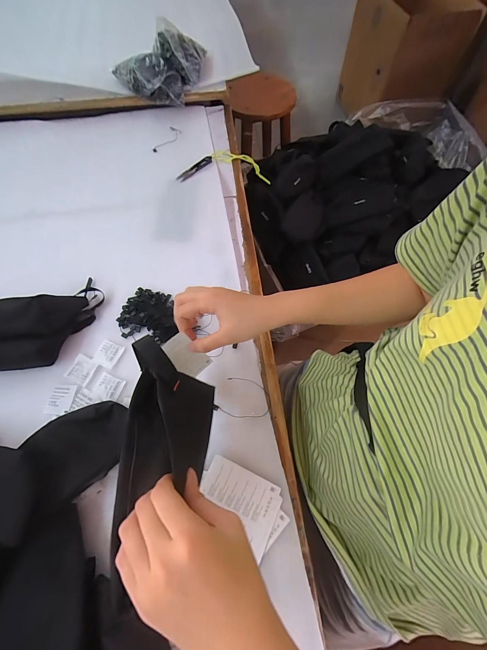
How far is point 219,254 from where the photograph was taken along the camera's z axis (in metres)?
0.527

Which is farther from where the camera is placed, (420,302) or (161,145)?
(161,145)

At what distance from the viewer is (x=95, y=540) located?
1.101ft

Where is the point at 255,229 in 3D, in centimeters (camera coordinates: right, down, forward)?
(3.1, -25.0, 75.4)

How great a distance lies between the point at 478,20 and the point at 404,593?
2404mm

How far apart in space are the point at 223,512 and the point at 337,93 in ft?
8.728

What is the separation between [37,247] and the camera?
55.0cm

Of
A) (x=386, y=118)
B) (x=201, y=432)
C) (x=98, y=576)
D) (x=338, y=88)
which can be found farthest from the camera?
(x=338, y=88)

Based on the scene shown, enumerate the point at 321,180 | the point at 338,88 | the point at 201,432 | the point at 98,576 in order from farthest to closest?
the point at 338,88
the point at 321,180
the point at 98,576
the point at 201,432

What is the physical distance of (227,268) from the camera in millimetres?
521

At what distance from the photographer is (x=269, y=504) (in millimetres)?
348

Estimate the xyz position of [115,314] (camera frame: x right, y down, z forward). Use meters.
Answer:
(-0.211, -0.018, 0.474)

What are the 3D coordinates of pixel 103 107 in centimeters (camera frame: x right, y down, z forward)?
(-33.5, -52.1, 68.9)

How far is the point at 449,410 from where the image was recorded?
0.228 meters

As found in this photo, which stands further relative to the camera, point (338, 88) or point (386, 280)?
point (338, 88)

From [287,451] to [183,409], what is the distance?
18.2cm

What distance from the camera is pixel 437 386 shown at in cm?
23.9

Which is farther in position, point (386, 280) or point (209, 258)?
point (209, 258)

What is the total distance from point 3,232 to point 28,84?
383 mm

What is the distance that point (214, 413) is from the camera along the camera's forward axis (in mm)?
399

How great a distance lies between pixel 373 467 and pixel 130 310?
400 mm

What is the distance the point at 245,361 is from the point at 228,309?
0.130 m

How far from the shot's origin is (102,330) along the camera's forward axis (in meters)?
0.461
